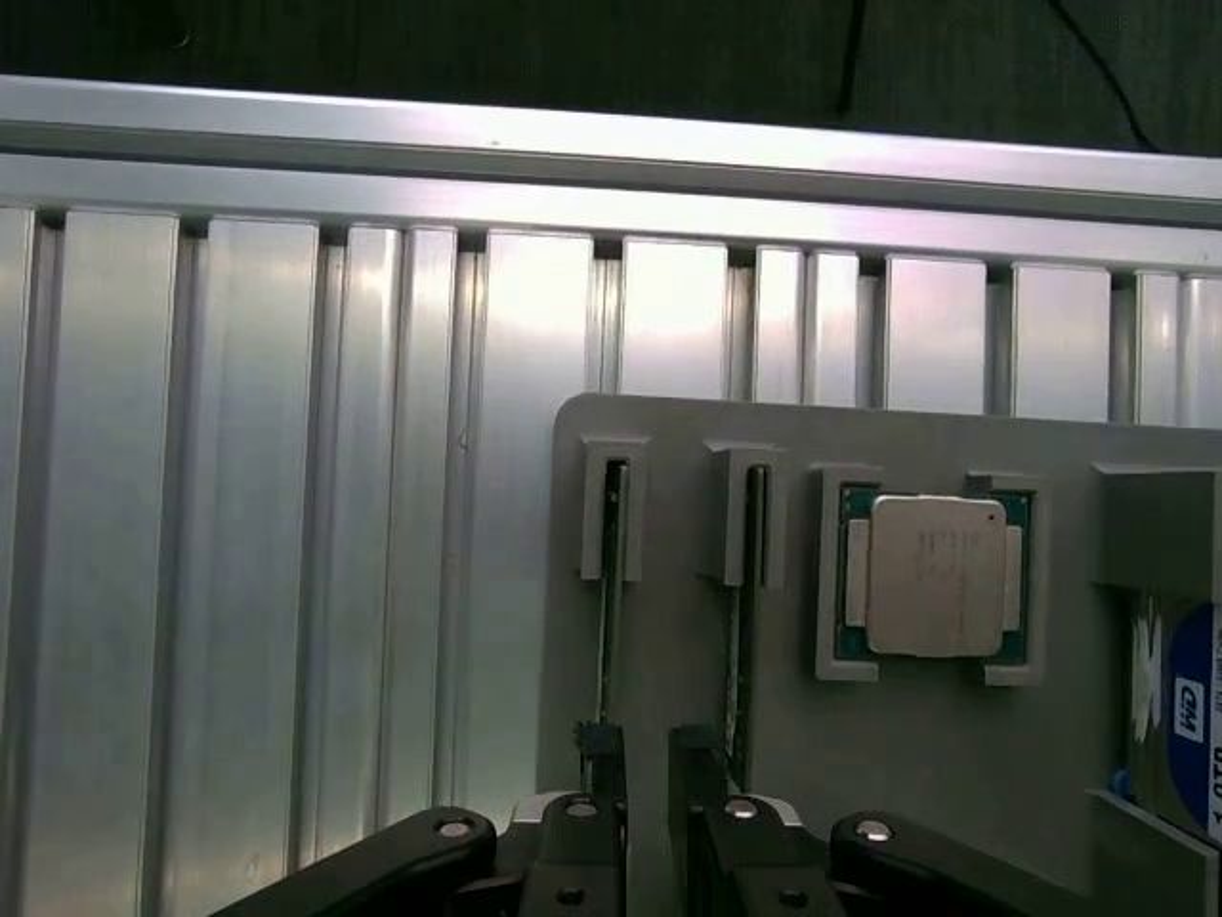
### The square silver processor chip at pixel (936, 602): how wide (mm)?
37

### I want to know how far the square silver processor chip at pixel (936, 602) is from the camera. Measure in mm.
201

